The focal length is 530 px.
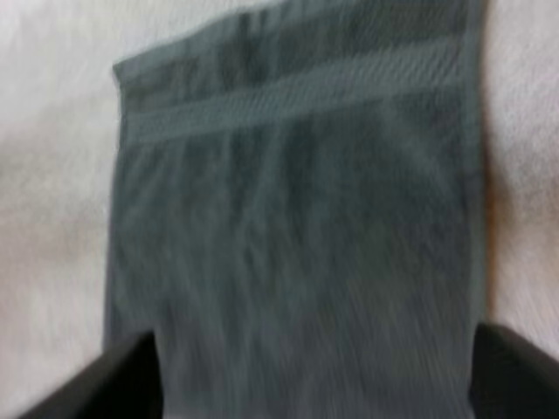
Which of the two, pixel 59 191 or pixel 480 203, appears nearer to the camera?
pixel 480 203

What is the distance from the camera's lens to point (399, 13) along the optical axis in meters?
0.29

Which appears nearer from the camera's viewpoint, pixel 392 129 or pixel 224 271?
pixel 392 129

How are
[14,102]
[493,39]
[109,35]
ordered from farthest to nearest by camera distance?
[14,102]
[109,35]
[493,39]

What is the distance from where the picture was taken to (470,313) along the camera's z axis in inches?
10.35

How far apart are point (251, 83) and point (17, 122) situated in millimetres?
288

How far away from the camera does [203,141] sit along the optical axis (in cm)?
36.7

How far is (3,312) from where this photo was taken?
0.53 m

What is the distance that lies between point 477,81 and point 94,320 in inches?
13.61

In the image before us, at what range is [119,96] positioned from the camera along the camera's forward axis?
0.42 meters

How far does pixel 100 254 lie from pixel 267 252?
0.18 metres

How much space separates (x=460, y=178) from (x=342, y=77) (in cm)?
9.1

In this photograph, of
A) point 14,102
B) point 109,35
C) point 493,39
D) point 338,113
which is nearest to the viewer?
point 493,39

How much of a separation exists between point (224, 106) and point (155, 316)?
16.0cm

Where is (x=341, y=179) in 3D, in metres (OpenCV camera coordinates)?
(0.031, -0.021, 0.296)

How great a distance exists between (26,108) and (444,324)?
0.43 m

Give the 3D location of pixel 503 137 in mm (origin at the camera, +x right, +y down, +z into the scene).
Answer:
(104, -38, 256)

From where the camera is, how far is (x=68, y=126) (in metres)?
0.47

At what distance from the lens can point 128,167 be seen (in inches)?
16.42

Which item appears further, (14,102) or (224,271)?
(14,102)

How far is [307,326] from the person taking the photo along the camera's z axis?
0.30 m

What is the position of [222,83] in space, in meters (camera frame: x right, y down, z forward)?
(-0.043, -0.091, 0.360)

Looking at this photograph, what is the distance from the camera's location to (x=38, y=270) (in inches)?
19.40
